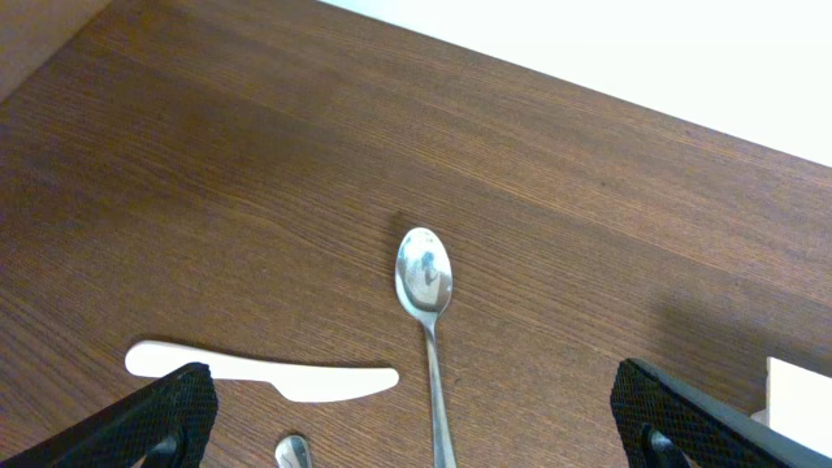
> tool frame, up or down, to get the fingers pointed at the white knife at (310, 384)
Down.
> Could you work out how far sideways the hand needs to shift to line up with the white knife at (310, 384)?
Left by 2.8 inches.
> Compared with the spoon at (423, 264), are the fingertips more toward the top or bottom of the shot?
Bottom.
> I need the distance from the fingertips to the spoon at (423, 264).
7.9 inches.
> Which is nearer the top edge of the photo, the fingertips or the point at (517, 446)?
The fingertips.
